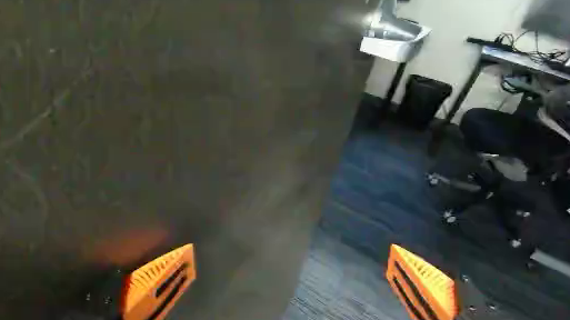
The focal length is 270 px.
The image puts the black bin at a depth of 230 cm.
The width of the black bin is 31 cm.
